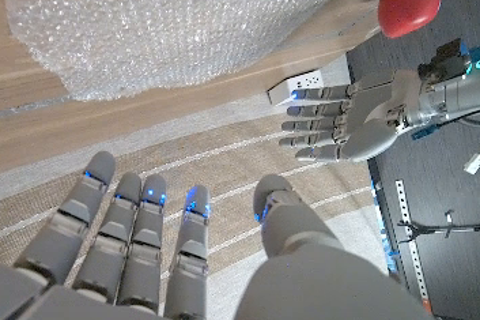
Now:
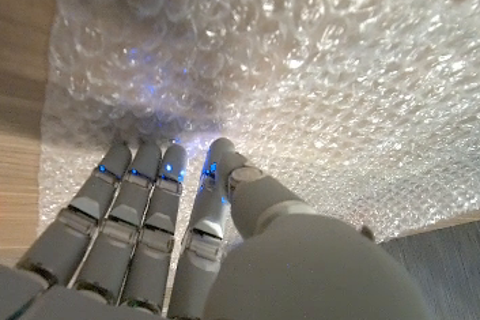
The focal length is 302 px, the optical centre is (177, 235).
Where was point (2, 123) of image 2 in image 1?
out of view
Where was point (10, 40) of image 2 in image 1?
out of view
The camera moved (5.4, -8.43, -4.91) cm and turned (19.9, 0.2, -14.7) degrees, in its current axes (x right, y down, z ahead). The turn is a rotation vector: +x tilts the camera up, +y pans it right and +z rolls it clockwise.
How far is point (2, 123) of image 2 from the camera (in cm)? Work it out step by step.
In image 1: out of view, so can't triangulate
Estimated depth ≈ 13.9 cm
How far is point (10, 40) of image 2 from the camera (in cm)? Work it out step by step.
In image 1: out of view, so can't triangulate
Estimated depth ≈ 10.0 cm
